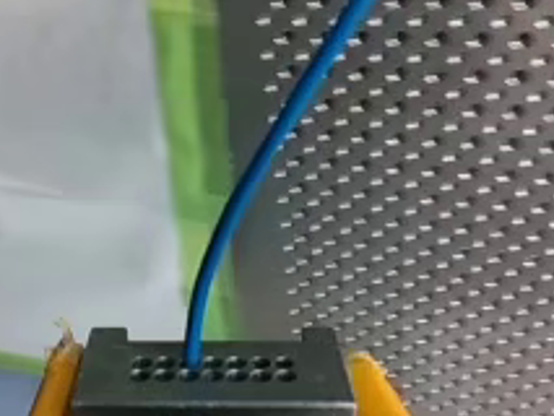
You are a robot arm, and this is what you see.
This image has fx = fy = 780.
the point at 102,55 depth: 19.1 inches
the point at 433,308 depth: 21.0 inches
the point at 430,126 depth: 17.8 inches
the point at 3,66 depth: 20.3 inches
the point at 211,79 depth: 18.5 inches
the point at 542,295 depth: 19.8 inches
